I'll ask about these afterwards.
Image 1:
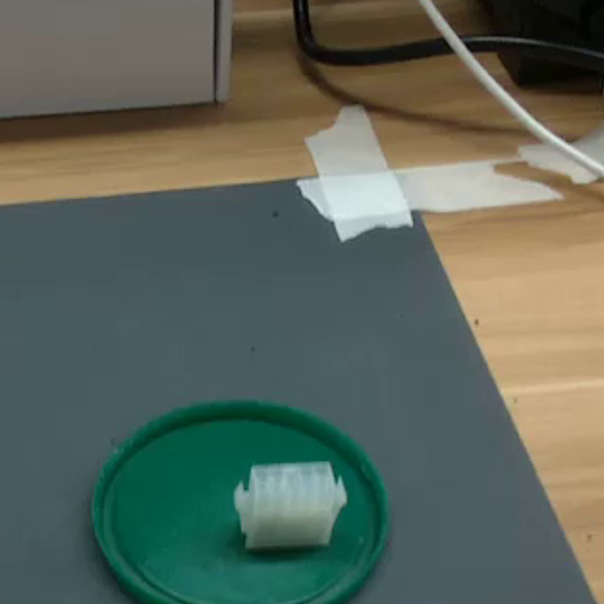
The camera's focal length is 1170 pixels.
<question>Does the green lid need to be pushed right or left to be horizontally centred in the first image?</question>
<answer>Right.</answer>
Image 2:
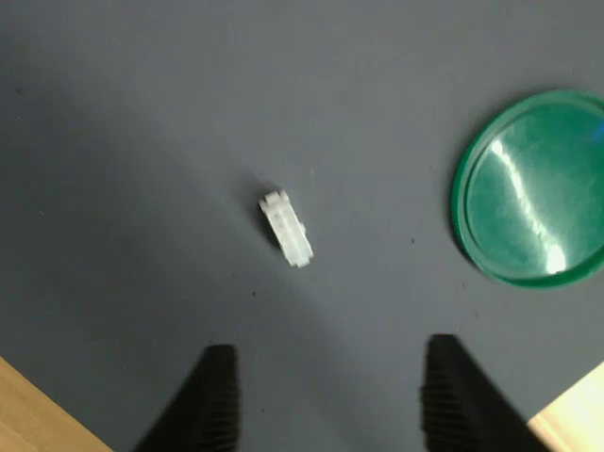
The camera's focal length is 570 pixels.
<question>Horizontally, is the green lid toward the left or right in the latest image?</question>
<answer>Right.</answer>
